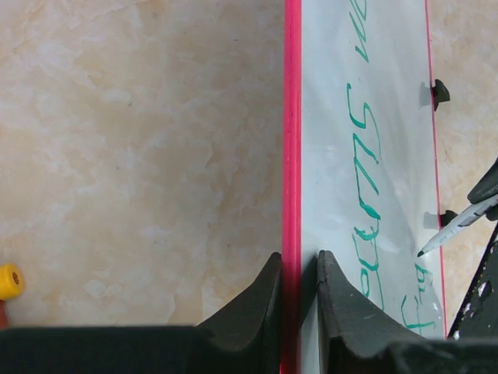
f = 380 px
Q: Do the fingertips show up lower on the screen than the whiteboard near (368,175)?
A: Yes.
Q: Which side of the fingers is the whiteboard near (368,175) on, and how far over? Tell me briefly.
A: 37 mm to the right.
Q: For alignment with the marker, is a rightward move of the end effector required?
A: yes
